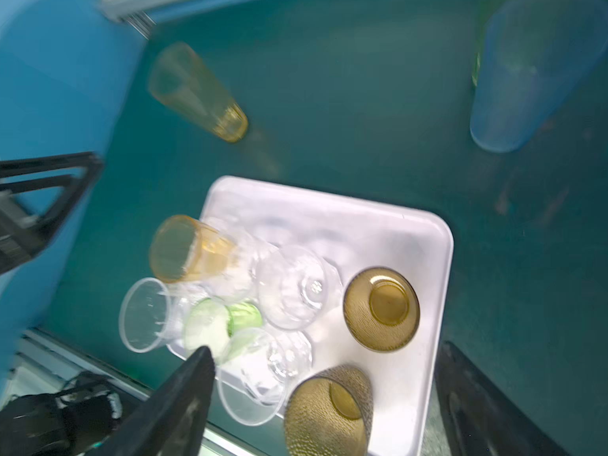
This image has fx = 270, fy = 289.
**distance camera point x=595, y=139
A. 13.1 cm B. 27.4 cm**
B

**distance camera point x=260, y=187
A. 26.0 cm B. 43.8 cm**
B

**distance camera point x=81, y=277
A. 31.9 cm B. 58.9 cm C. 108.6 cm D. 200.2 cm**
B

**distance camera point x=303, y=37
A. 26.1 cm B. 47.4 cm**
B

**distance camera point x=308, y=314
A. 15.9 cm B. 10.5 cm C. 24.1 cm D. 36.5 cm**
D

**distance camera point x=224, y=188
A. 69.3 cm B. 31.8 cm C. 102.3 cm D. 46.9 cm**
D

